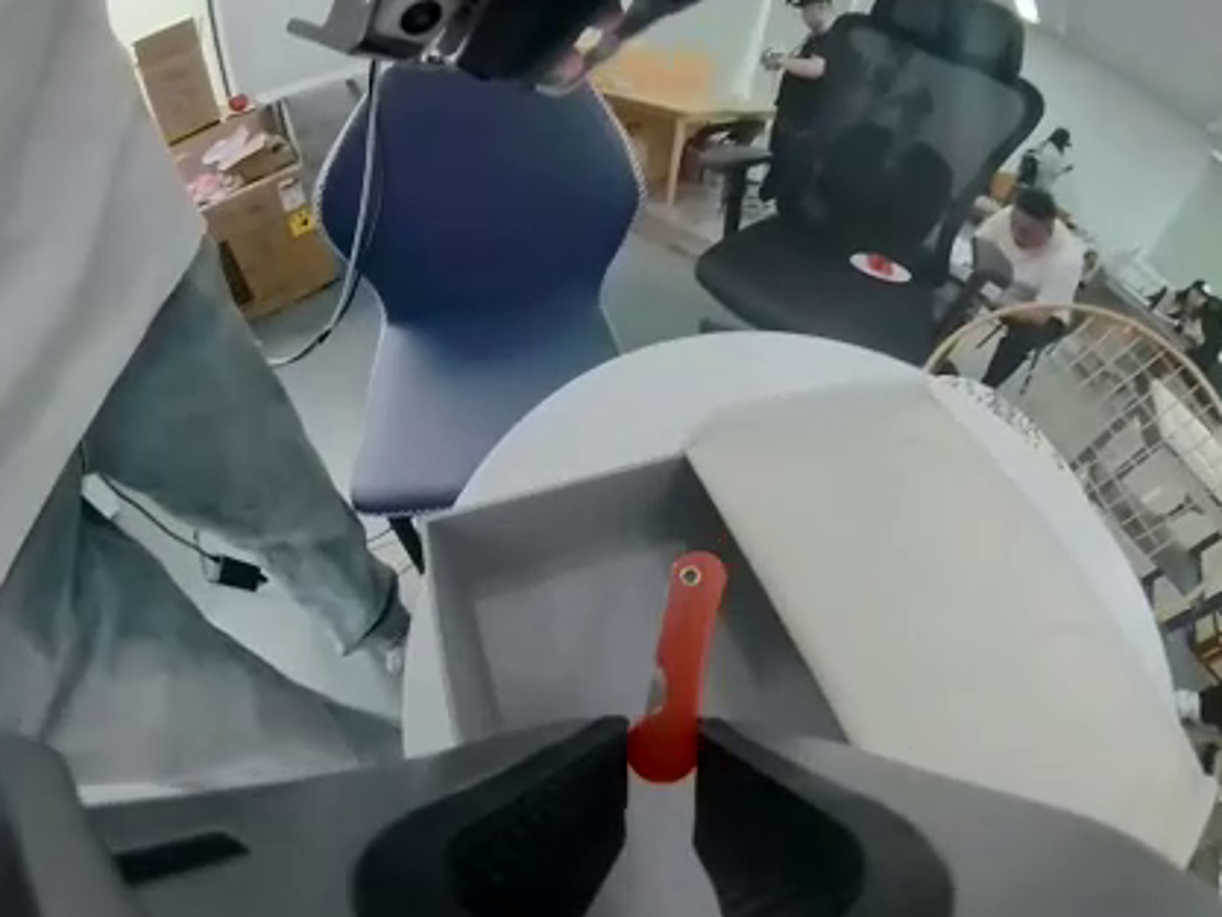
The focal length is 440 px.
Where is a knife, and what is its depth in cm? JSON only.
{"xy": [675, 648], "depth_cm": 11.1}
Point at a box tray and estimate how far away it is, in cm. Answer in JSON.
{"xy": [505, 619], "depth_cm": 18.8}
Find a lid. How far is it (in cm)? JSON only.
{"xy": [909, 531], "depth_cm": 15.7}
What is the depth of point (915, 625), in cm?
13.7
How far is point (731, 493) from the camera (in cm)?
15.9
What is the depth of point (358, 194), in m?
0.444
